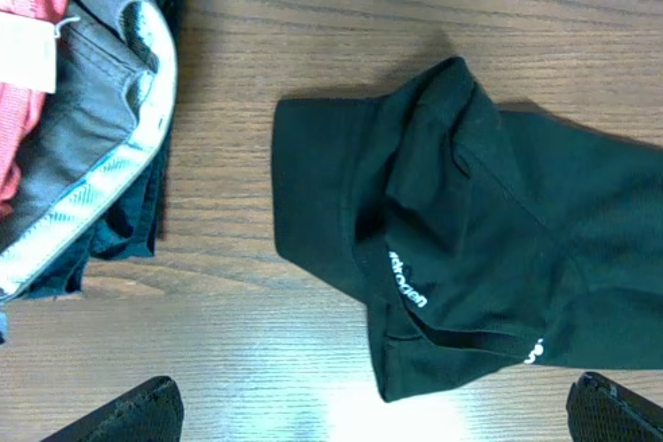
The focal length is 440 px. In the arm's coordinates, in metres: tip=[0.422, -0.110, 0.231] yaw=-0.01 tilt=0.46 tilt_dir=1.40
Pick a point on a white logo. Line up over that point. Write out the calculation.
White logo: at (407, 290)
Going straight down, the gripper lands at: (350, 289)
Error right in the picture ~ 0.036 m
Error up in the picture ~ 0.002 m
Picture right, in the arm's axes = (cos(yaw), sin(yaw)) = (cos(-0.01), sin(-0.01)) = (1.000, -0.010)
Picture up, in the arm's axes = (-sin(yaw), cos(yaw)) = (0.010, 1.000)
Move = error right * picture right + error up * picture up = 0.036 * (1.000, -0.010) + 0.002 * (0.010, 1.000) = (0.036, 0.002) m
Target = tip + move = (0.422, -0.110) + (0.036, 0.002) = (0.458, -0.108) m
Length of the move = sqrt(0.036**2 + 0.002**2) = 0.036 m
Lined up before the move (within 0.02 m)? 0.036 >= 0.02, so no
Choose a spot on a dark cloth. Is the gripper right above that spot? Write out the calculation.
Dark cloth: at (532, 241)
Going straight down, the gripper lands at: (350, 289)
Error right in the picture ~ 0.135 m
Error up in the picture ~ 0.035 m
Picture right, in the arm's axes = (cos(yaw), sin(yaw)) = (cos(-0.01), sin(-0.01)) = (1.000, -0.010)
Picture up, in the arm's axes = (-sin(yaw), cos(yaw)) = (0.010, 1.000)
Move = error right * picture right + error up * picture up = 0.135 * (1.000, -0.010) + 0.035 * (0.010, 1.000) = (0.135, 0.034) m
Target = tip + move = (0.422, -0.110) + (0.135, 0.034) = (0.557, -0.076) m
Length of the move = sqrt(0.135**2 + 0.034**2) = 0.139 m
Lined up (within 0.02 m)? 0.139 >= 0.02, so no
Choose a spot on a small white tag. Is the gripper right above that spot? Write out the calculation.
Small white tag: at (15, 61)
Going straight down, the gripper lands at: (350, 289)
Error right in the picture ~ -0.166 m
Error up in the picture ~ 0.118 m
Picture right, in the arm's axes = (cos(yaw), sin(yaw)) = (cos(-0.01), sin(-0.01)) = (1.000, -0.010)
Picture up, in the arm's axes = (-sin(yaw), cos(yaw)) = (0.010, 1.000)
Move = error right * picture right + error up * picture up = -0.166 * (1.000, -0.010) + 0.118 * (0.010, 1.000) = (-0.165, 0.120) m
Target = tip + move = (0.422, -0.110) + (-0.165, 0.120) = (0.257, 0.010) m
Length of the move = sqrt((-0.165)**2 + 0.120**2) = 0.204 m
Lined up (within 0.02 m)? 0.204 >= 0.02, so no
